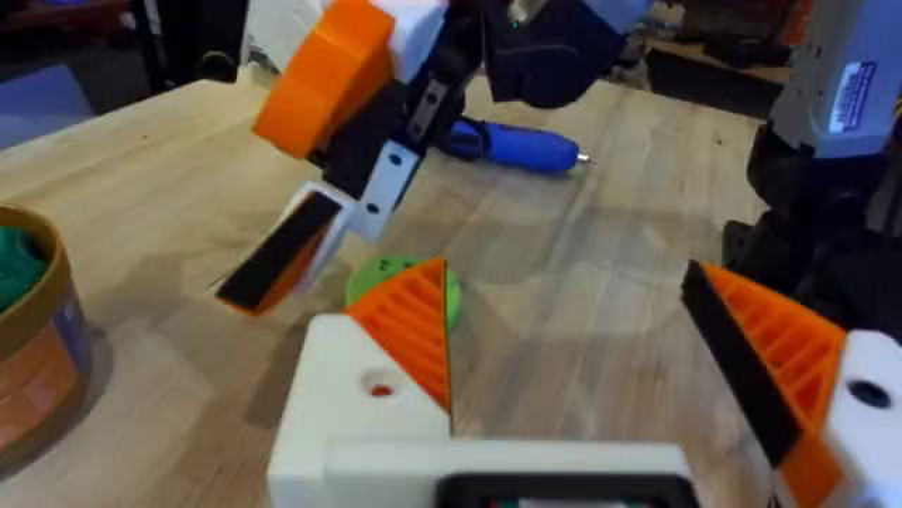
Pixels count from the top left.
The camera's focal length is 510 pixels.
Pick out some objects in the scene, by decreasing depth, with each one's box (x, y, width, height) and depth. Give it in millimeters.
blue screwdriver: [437, 117, 155, 58]; 586 mm
green round disc: [345, 255, 117, 75]; 410 mm
brown cylindrical container: [0, 206, 90, 264]; 258 mm

